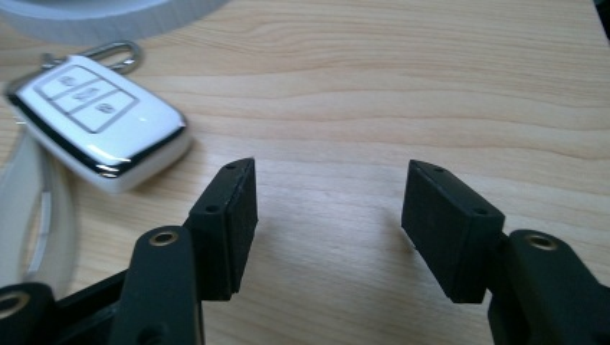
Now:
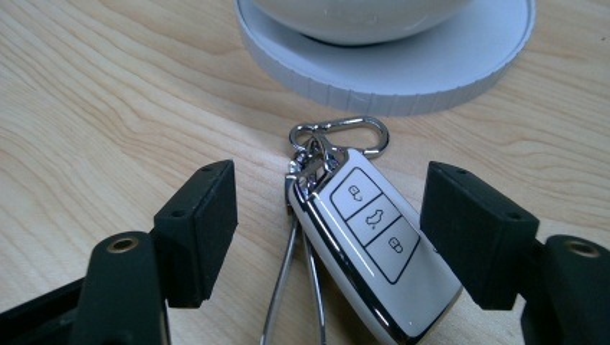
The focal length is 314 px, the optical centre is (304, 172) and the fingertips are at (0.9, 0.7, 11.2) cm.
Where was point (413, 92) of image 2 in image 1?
[145, 6]
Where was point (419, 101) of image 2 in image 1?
[159, 14]
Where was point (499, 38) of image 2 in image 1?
out of view
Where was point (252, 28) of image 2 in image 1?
out of view
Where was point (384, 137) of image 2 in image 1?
[138, 53]
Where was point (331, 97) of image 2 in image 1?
[82, 34]
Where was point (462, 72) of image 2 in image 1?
out of view
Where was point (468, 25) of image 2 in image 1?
out of view
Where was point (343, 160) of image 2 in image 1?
[62, 62]
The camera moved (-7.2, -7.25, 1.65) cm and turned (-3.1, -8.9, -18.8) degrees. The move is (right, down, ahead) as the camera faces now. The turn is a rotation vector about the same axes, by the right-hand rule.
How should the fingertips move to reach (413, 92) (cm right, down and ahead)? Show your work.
Same point in image 1: (145, 6)
Lens distortion: small
Corrected for the turn = (145, 6) rotated by (3.1, 8.9, 18.8) degrees = (259, -41)
Disparity in x = 259 - 413 = -154 px
Pixels from centre = 259 - 304 = -45 px
Depth = (focal length * move right - pixels from centre * move ahead) / disparity = (314 * (-7.2) - (-45) * 1.65) / (-154) = (-2260.8 - (-74.25)) / (-154) = -2186.55 / (-154) = 14.2 cm
Right of the camera = (x - centre x) * depth / focal length = (413 - 304) * 14.2 / 314 = 4.9 cm
Down from the camera = (y - centre y) * depth / focal length = (92 - 172) * 14.2 / 314 = -3.6 cm
Offset = (right, down, depth) - fingertips = (4.9, -3.6, 14.2) - (0.9, 0.7, 11.2) = (4.0, -4.3, 3.0) cm
Between the fingers? no
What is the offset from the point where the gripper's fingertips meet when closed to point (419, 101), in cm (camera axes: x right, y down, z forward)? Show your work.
Same point in image 1: (159, 14)
Lens distortion: small
Corrected for the turn = (159, 14) rotated by (3.1, 8.9, 18.8) degrees = (269, -30)
Disparity in x = 269 - 419 = -150 px
Pixels from centre = 269 - 304 = -35 px
Depth = (focal length * move right - pixels from centre * move ahead) / disparity = (314 * (-7.2) - (-35) * 1.65) / (-150) = (-2260.8 - (-57.75)) / (-150) = -2203.05 / (-150) = 14.7 cm
Right of the camera = (x - centre x) * depth / focal length = (419 - 304) * 14.7 / 314 = 5.4 cm
Down from the camera = (y - centre y) * depth / focal length = (101 - 172) * 14.7 / 314 = -3.3 cm
Offset = (right, down, depth) - fingertips = (5.4, -3.3, 14.7) - (0.9, 0.7, 11.2) = (4.5, -4.0, 3.5) cm
Between the fingers? no
